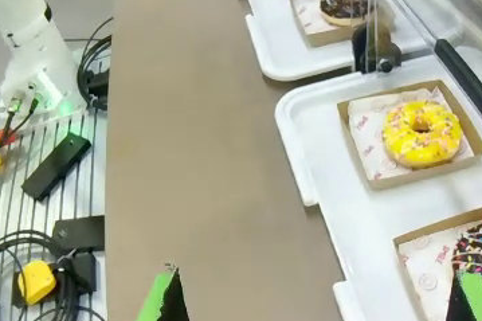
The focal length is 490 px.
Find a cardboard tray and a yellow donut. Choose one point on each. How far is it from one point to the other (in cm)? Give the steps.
Cardboard tray: at (469, 129), depth: about 54.9 cm
Yellow donut: at (420, 130), depth: about 57.8 cm
Offset across the image: about 5.2 cm
Depth offset = 57.8 - 54.9 = 2.9 cm
Total distance = sqrt(offset across the image^2 + depth offset^2) = sqrt(5.2^2 + 2.9^2) = 6.0 cm
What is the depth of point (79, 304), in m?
0.651
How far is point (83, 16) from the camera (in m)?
2.662
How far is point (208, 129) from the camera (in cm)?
64.8
